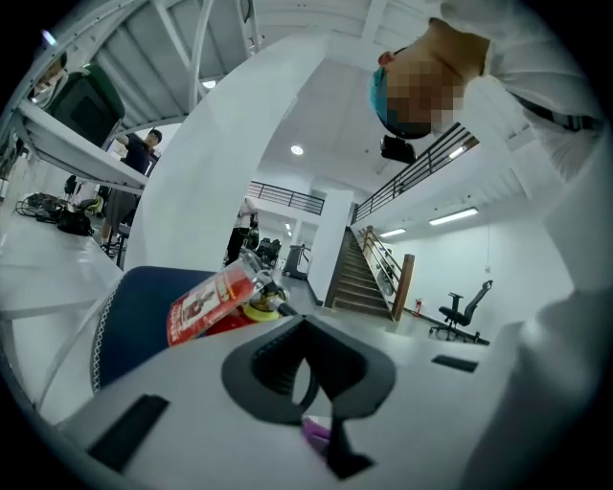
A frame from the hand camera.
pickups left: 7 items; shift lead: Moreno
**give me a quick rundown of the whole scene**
This is a wide fisheye view of a bright indoor space with white walls, an upper level with railings, and a few people around. A black gripper is in the foreground near a red labelled item, and a person with a blurred face leans in at the upper right.

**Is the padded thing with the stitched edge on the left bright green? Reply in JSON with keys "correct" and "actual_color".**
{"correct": false, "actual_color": "dark navy blue"}

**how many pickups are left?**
There are 7 items left to pick up.

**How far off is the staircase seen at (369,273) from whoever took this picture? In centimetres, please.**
328

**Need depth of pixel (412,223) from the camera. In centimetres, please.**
339

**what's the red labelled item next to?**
The navy padded object

